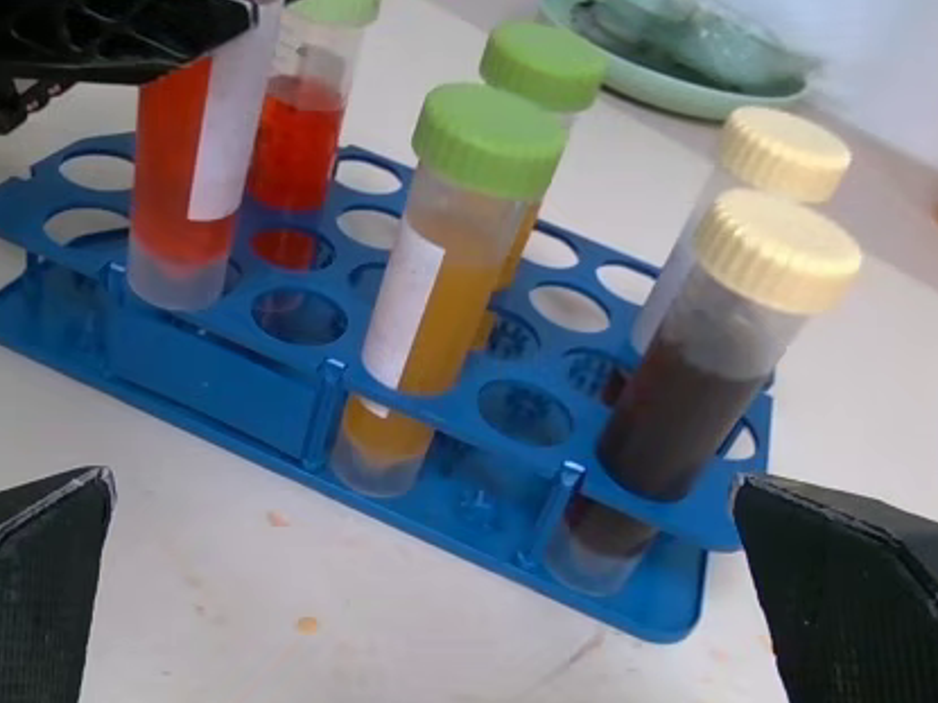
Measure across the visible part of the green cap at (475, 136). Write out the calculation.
True span ≈ 3.2 cm
Edge pixels: (419, 117), (556, 163)
Apparent span = √((556 - 419)² + (163 - 117)²) = 145 px
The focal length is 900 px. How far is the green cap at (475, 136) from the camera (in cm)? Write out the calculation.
Distance from the camera = focal length × true span / apparent span = 900 × 3.2 / 145 = 19.9 cm
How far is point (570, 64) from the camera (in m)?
0.24
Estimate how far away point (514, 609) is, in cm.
26.2
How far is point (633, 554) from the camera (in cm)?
25.3
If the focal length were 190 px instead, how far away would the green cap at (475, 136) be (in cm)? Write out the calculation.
Distance from the camera = focal length × true span / apparent span = 190 × 3.2 / 145 = 4.2 cm
